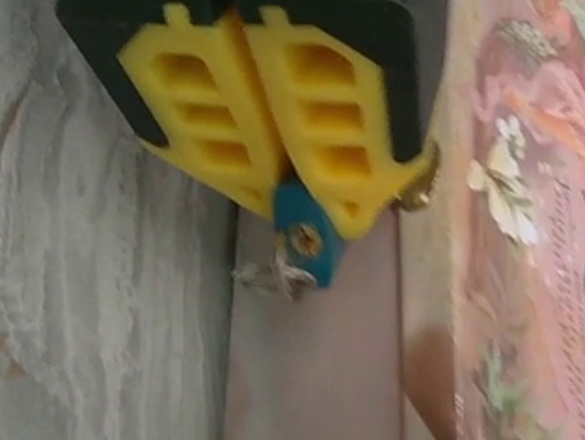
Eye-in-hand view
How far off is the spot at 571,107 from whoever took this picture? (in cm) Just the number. 22.5
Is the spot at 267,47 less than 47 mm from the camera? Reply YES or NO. NO
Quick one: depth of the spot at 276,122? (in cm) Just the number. 12.7
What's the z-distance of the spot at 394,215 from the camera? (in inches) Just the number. 6.6
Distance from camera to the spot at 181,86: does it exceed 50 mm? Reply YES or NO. YES
